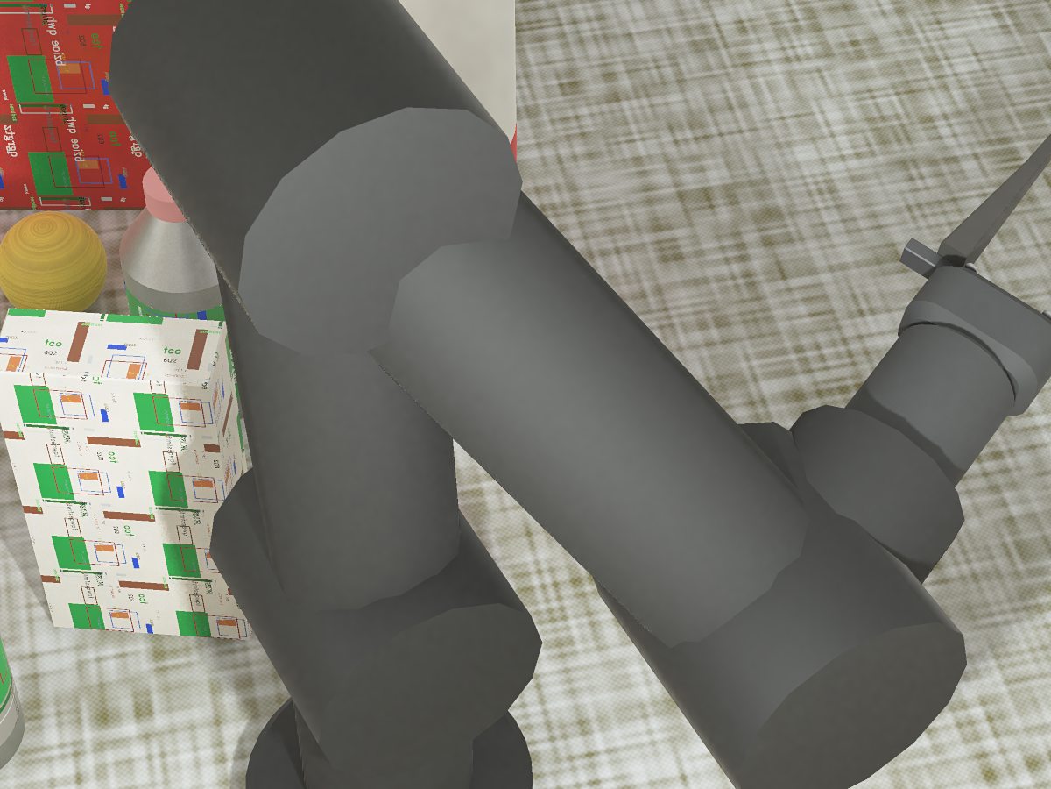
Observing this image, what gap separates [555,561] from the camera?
1125 millimetres

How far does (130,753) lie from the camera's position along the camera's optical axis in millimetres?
1054

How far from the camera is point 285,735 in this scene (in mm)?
1018

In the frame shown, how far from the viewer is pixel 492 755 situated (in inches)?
39.81

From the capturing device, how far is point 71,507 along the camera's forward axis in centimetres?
103.1

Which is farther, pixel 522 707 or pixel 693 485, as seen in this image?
pixel 522 707

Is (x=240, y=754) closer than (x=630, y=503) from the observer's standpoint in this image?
No

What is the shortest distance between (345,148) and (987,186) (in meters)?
0.70

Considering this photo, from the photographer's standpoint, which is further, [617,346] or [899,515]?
[899,515]

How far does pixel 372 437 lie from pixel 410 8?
286 millimetres

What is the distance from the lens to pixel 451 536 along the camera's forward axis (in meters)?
0.86

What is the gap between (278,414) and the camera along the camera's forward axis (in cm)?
78.3

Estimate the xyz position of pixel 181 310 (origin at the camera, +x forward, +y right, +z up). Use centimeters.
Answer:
(111.8, -16.4, 4.0)

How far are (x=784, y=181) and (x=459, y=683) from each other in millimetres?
501

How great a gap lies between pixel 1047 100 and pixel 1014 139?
41 mm

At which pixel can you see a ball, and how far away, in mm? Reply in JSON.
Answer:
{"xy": [52, 263], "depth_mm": 1192}

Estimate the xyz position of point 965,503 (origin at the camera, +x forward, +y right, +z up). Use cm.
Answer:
(114.8, 21.5, -5.3)

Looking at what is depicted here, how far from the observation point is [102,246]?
1218 millimetres
